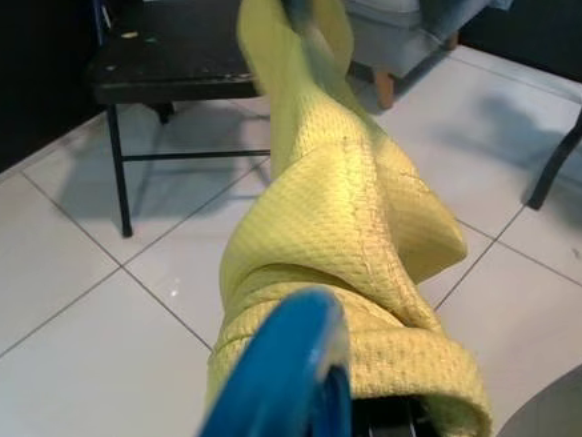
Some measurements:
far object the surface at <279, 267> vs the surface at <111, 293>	the surface at <111, 293>
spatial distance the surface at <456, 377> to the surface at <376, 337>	13 mm
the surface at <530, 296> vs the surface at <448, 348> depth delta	914 mm
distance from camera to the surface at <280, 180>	116 mm
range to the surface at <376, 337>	76 mm
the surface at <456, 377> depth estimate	77 mm
